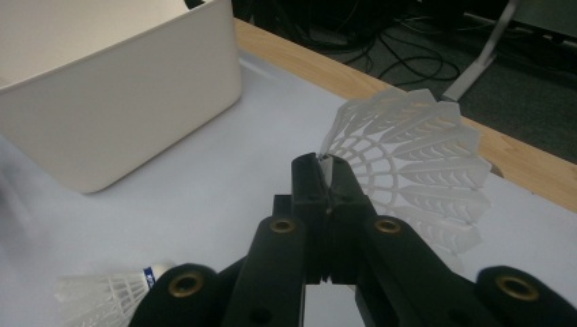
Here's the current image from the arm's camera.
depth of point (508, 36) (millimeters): 1687
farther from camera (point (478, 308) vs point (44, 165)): point (44, 165)
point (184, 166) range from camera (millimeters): 346
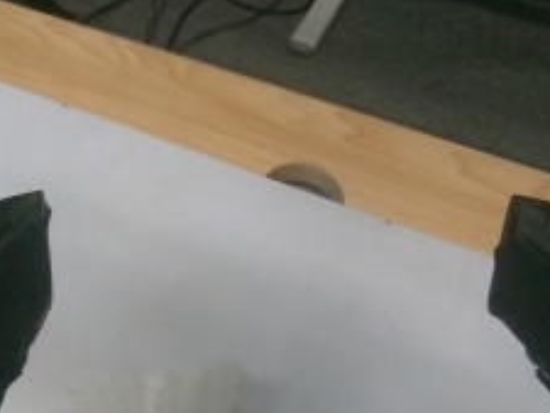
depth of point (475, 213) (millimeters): 334
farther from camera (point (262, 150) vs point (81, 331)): point (262, 150)
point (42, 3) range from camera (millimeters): 1344
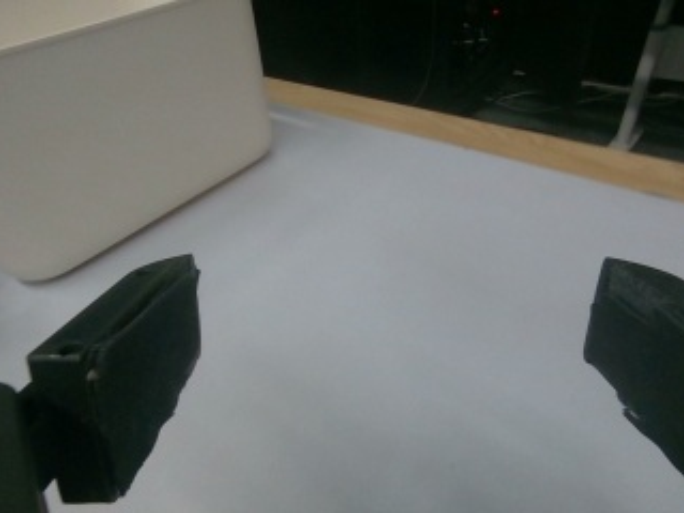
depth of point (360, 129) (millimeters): 463
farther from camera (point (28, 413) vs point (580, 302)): point (580, 302)
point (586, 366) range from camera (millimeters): 236
